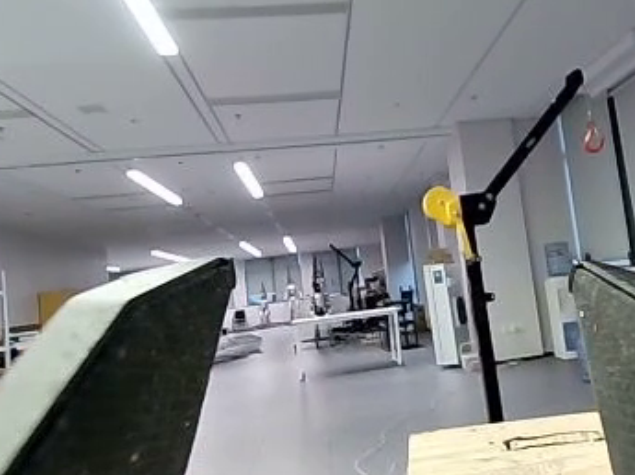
depth reading for the spot at pixel [103, 348] - 6.7 cm
measured depth of the spot at pixel [173, 301] - 8.0 cm
estimated depth of the spot at pixel [597, 301] - 8.3 cm
